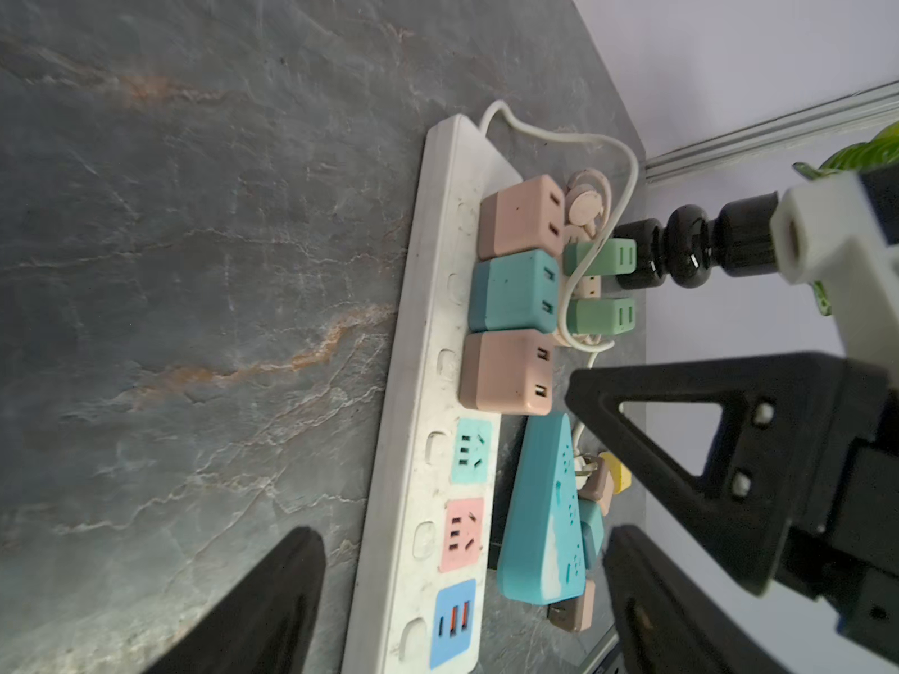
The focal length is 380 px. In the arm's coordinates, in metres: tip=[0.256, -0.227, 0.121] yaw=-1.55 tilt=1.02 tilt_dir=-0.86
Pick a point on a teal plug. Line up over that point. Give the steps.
Teal plug: pixel (515, 282)
Where the gripper would land: (458, 546)
Gap right in the image: about 0.099 m
Gap up in the image: about 0.087 m
Image right, in the arm's axes = (cos(yaw), sin(yaw)) = (cos(-1.55), sin(-1.55)) = (0.021, -1.000)
Image up, in the arm's axes = (-sin(yaw), cos(yaw)) = (1.000, 0.021)
Move = gap right * image right + gap up * image up = 0.099 * (0.021, -1.000) + 0.087 * (1.000, 0.021) = (0.089, -0.097) m
New position = tip + move = (0.256, -0.227) + (0.089, -0.097) = (0.345, -0.324) m
Length of the move = sqrt(0.089^2 + (-0.097)^2) = 0.132 m
Lined up before moving (within 0.02 m)? 0.132 >= 0.02, so no
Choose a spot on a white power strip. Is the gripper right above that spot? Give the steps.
White power strip: pixel (403, 637)
Where the gripper would land: (458, 546)
Gap right in the image: about 0.052 m, ignoring height (the point only appears left of the landing spot because of the viewpoint)
Gap up in the image: about -0.073 m
Image right, in the arm's axes = (cos(yaw), sin(yaw)) = (cos(-1.55), sin(-1.55)) = (0.021, -1.000)
Image up, in the arm's axes = (-sin(yaw), cos(yaw)) = (1.000, 0.021)
Move = gap right * image right + gap up * image up = 0.052 * (0.021, -1.000) + (-0.073) * (1.000, 0.021) = (-0.072, -0.054) m
New position = tip + move = (0.256, -0.227) + (-0.072, -0.054) = (0.184, -0.281) m
Length of the move = sqrt((-0.072)^2 + (-0.054)^2) = 0.090 m
Lined up (within 0.02 m)? 0.090 >= 0.02, so no
